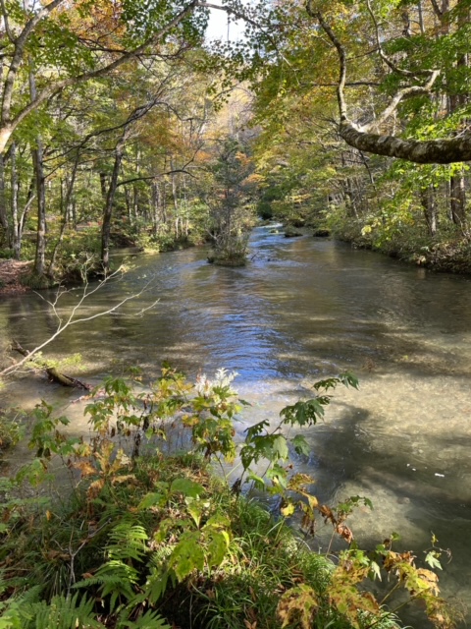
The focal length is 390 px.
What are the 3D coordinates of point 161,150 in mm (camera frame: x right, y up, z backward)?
(-4089, 9017, -21312)

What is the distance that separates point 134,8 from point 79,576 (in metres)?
8.10

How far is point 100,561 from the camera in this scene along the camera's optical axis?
2.46 metres

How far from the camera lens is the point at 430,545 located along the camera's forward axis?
3.22m

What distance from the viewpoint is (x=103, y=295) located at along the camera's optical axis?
1448cm

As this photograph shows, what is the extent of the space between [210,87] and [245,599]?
7986 mm

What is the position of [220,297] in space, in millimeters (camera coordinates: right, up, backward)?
(-530, 598, -13453)

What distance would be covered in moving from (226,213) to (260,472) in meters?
17.9

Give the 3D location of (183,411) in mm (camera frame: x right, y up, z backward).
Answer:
(-764, -1434, -5730)

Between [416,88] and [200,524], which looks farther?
[416,88]

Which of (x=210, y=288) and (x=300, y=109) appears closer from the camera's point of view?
(x=210, y=288)

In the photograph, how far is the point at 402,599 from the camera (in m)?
2.78

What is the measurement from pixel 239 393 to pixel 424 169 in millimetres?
6241

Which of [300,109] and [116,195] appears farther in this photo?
[116,195]

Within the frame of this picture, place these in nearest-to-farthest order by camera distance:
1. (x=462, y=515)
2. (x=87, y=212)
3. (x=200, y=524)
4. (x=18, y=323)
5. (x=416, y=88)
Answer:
(x=200, y=524) < (x=462, y=515) < (x=416, y=88) < (x=18, y=323) < (x=87, y=212)

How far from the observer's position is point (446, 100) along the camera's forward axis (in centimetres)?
1806

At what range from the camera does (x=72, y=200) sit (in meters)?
25.2

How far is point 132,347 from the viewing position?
8727 millimetres

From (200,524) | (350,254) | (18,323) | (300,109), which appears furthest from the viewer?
(350,254)

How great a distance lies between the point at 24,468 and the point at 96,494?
21.2 inches

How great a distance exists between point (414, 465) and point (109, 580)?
139 inches

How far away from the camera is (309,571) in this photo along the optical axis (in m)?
2.55

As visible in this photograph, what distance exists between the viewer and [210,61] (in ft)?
25.1
